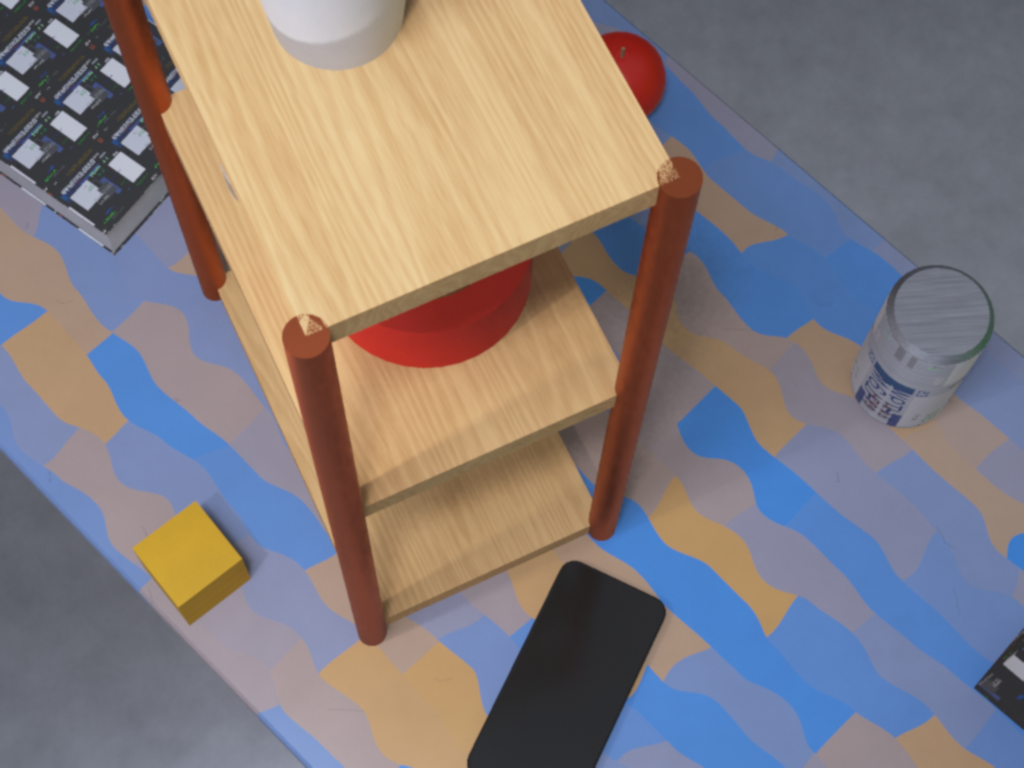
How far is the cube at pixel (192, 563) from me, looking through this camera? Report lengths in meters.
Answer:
1.14 m or so.
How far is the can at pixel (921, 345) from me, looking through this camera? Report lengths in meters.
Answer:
1.12 m or so.
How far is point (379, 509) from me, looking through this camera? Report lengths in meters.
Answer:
0.95 m or so.
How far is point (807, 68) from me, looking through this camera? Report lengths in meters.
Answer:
2.36 m or so.
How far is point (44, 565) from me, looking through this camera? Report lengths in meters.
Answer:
2.12 m or so.
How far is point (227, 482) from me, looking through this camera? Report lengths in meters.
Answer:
1.21 m or so.
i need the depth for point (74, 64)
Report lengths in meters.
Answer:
It's about 1.28 m away.
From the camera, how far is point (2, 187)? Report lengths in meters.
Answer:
Around 1.28 m.
